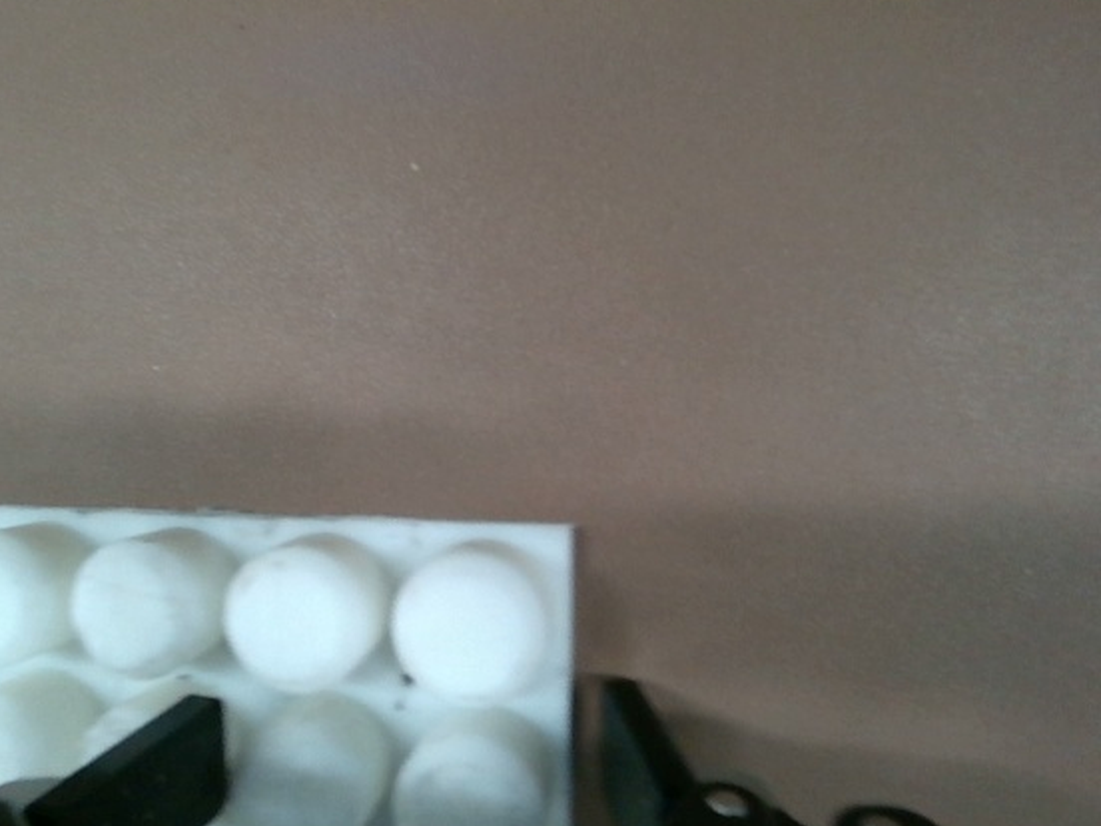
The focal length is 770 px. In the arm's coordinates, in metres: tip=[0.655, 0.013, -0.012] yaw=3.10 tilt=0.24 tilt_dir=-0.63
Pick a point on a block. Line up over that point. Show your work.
Block: at (385, 661)
Spot straight below the gripper: (416, 701)
Offset right in the image ≈ -0.003 m
Offset up in the image ≈ 0.013 m
Image right, in the arm's axes = (cos(yaw), sin(yaw)) = (cos(3.10), sin(3.10)) = (-0.999, 0.042)
Image up, in the arm's axes = (-sin(yaw), cos(yaw)) = (-0.042, -0.999)
Move = offset right * image right + offset up * image up = -0.003 * (-0.999, 0.042) + 0.013 * (-0.042, -0.999) = (0.002, -0.013) m
Target = tip + move = (0.655, 0.013) + (0.002, -0.013) = (0.657, 0.000) m
Length of the move = sqrt(0.002^2 + (-0.013)^2) = 0.013 m
Lined up before moving (within 0.02 m)? 0.013 < 0.02, so yes
